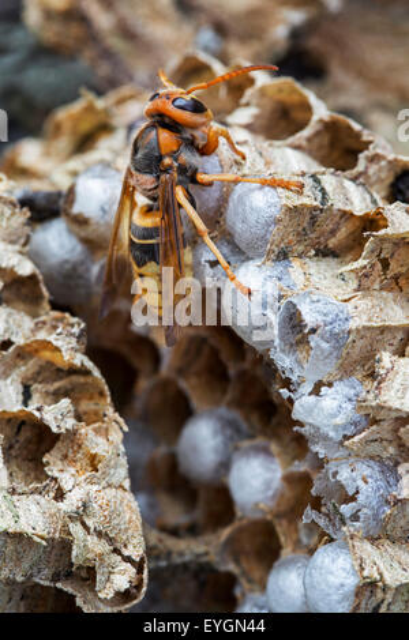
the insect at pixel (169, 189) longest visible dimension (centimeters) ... 2.5
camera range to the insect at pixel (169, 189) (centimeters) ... 11.1
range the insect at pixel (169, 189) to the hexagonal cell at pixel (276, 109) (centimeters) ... 2.4
